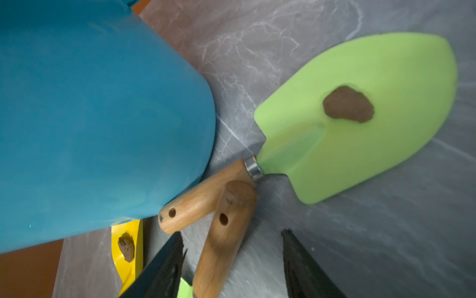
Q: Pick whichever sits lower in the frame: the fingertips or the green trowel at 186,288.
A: In the frame, the green trowel at 186,288 appears lower than the fingertips.
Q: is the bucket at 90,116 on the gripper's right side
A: no
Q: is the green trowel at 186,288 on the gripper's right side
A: no
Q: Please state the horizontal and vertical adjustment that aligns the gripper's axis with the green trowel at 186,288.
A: Move the gripper 4 cm to the left and 8 cm down.
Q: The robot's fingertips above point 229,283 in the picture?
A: Yes.
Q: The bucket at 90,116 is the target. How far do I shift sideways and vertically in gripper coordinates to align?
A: To center the bucket at 90,116 on the tool axis, the gripper moves 7 cm to the left and 6 cm up.
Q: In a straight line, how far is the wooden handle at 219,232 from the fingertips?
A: About 1 cm from the wooden handle at 219,232.
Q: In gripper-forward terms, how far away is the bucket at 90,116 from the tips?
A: Estimated 1 cm.
